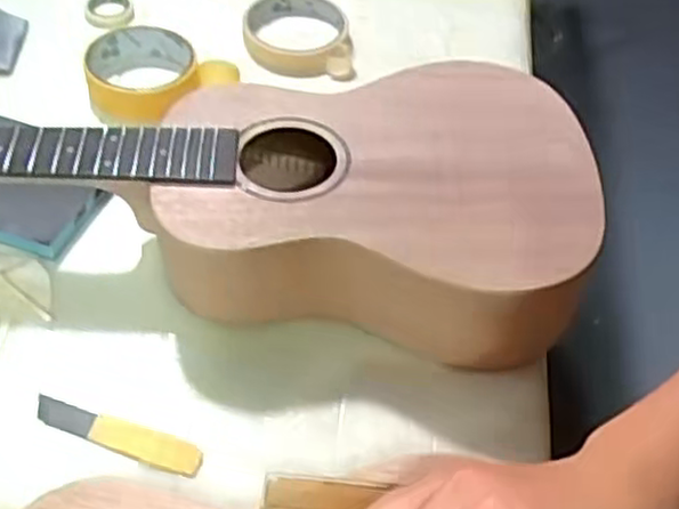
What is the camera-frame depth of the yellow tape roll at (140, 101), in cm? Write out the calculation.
Opposite edges: (84, 72), (198, 72)
Physical size parallel to the image plane ≈ 8.7 cm
Apparent size = 198 - 84 = 114 px
Focal length ≈ 820 px
Distance = focal length · physical size / apparent size = 820 · 8.7 / 114 = 62.6 cm
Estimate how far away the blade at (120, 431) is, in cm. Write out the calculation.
Opposite edges: (37, 410), (201, 465)
Physical size parallel to the image plane ≈ 9.7 cm
Apparent size = √((201 - 37)² + (465 - 410)²) = 173 px
Distance = focal length · physical size / apparent size = 820 · 9.7 / 173 = 46.0 cm
